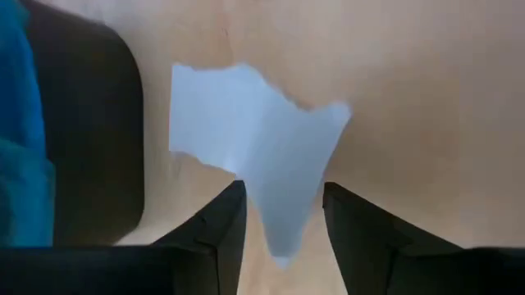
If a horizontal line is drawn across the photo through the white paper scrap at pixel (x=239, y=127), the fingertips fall below it.
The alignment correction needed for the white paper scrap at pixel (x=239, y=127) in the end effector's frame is 0.9 inches to the left and 0.8 inches up.
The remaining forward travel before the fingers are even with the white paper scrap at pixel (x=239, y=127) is 1.4 inches.
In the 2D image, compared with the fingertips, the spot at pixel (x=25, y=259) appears lower.
